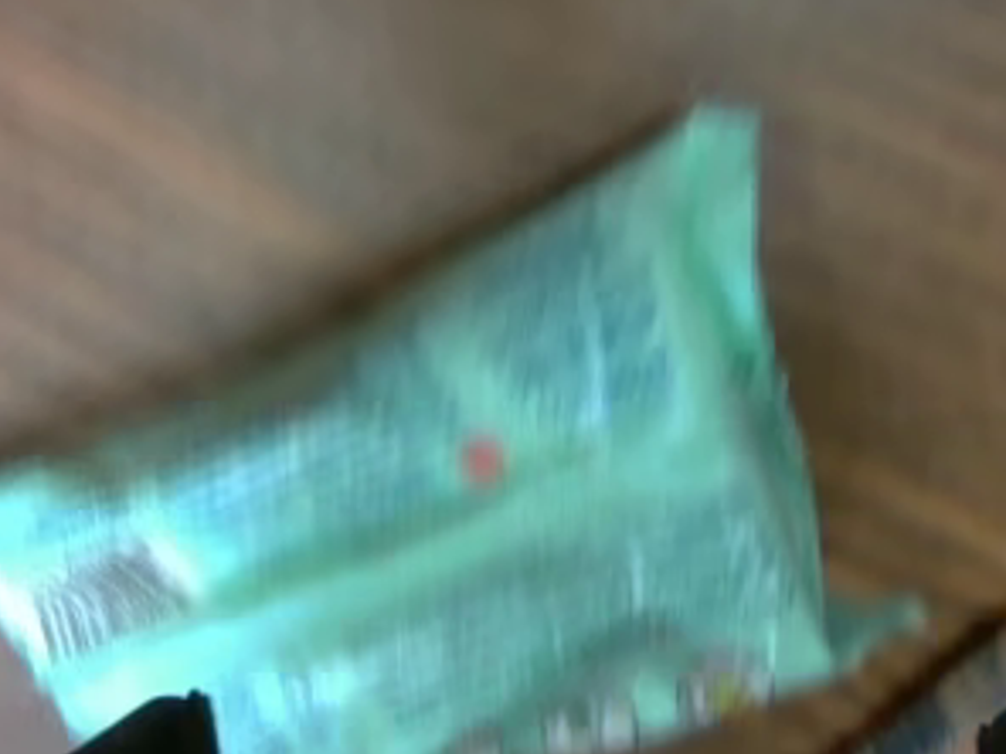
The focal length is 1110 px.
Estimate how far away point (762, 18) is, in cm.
15.0
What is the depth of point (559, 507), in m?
0.156
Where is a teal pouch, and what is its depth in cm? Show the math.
Pixel: (450, 545)
Edge pixels: (68, 725), (780, 386)
Span in pixels = √((780 − 68)² + (725 − 386)²) = 789 px
Real span ≈ 12.2 cm
Distance = focal length × real span ÷ span in pixels = 1110 × 12.2 ÷ 789 = 17.2 cm
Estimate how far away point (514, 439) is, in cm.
15.2
